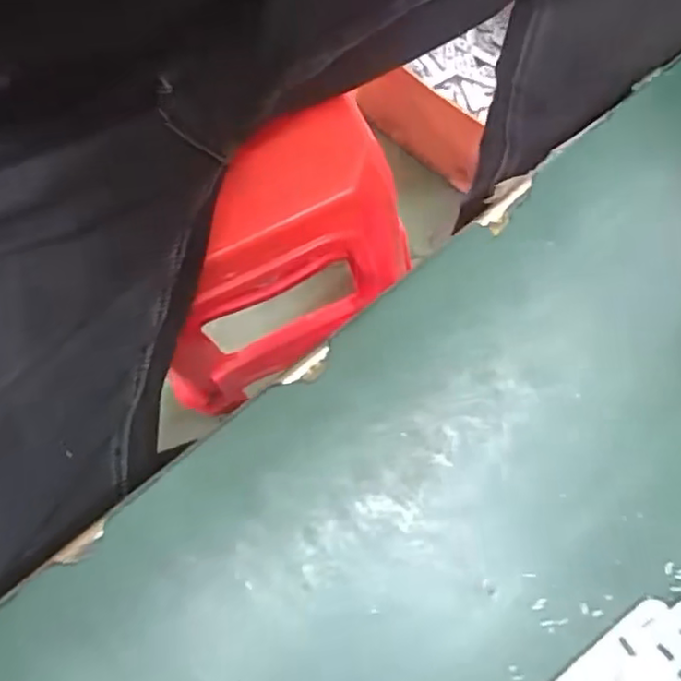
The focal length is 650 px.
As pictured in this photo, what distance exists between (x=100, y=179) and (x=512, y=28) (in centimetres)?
27.7

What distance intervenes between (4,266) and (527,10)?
348mm

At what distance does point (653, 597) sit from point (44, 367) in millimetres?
345

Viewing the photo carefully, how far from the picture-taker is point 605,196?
0.321 m

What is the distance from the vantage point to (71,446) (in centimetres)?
42.3

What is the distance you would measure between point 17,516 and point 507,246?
316 millimetres

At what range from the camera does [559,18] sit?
1.176ft

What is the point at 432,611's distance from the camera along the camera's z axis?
0.938ft

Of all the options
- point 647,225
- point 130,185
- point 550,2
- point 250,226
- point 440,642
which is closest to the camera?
point 440,642

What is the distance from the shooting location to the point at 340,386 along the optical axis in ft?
0.975

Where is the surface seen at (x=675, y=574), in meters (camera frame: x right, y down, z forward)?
(0.142, 0.097, 0.285)

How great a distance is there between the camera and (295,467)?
29.2 cm

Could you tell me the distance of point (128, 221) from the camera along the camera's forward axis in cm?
41.9

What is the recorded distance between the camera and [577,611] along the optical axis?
284mm

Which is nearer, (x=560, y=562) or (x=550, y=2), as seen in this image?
(x=560, y=562)

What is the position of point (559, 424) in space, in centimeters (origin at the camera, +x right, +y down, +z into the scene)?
(9.8, 3.6, 29.4)

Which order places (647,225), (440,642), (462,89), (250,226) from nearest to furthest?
1. (440,642)
2. (647,225)
3. (250,226)
4. (462,89)

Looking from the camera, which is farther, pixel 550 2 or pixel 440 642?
pixel 550 2

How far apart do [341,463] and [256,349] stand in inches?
21.36

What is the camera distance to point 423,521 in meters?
0.290

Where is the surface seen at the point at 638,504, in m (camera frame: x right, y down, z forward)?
(0.129, 0.069, 0.289)

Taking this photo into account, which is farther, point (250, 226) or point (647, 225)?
point (250, 226)

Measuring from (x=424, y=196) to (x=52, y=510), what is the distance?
0.801 metres
